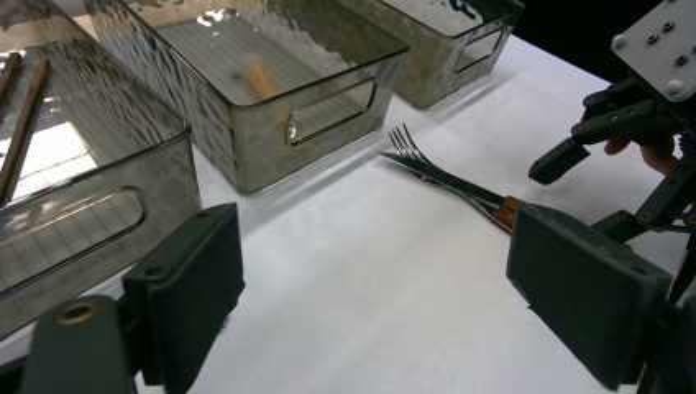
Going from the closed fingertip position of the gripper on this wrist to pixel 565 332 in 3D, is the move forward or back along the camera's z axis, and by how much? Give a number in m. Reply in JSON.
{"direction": "back", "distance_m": 0.035}

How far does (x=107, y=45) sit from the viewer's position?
0.325 m

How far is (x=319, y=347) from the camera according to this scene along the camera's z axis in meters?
0.193

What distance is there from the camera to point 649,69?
19.7 centimetres

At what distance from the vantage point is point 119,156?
25.1cm

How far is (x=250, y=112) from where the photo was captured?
0.648 feet

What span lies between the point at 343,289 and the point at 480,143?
0.203 m

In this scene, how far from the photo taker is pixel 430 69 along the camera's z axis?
0.322 metres

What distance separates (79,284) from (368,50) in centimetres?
25.8

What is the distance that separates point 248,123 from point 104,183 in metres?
0.078

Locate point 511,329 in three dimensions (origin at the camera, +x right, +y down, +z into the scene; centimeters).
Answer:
(10.0, 8.1, 21.7)

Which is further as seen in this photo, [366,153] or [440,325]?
[366,153]

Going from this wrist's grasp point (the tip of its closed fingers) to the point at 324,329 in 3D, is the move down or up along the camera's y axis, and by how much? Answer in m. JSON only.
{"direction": "down", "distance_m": 0.066}

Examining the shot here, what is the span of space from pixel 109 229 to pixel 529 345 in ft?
0.860

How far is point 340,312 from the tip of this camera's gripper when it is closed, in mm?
112

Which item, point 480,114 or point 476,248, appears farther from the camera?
point 480,114

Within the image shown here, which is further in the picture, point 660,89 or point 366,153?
point 366,153

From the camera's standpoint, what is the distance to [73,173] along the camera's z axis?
235mm

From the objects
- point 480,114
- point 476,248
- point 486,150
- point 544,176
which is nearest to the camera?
point 476,248

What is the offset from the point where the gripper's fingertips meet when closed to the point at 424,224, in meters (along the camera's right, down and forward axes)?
(0.046, 0.012, 0.147)

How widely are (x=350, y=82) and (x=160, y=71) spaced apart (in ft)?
0.450

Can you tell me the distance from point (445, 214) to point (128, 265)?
0.693 feet

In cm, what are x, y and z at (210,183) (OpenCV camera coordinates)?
(-9.7, -1.0, 25.3)

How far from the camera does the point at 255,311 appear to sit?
20.0 cm

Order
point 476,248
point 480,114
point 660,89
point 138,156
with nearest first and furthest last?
1. point 138,156
2. point 660,89
3. point 476,248
4. point 480,114

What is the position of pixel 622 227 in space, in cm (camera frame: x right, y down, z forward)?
(17.1, 1.9, 22.0)

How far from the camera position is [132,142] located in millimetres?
261
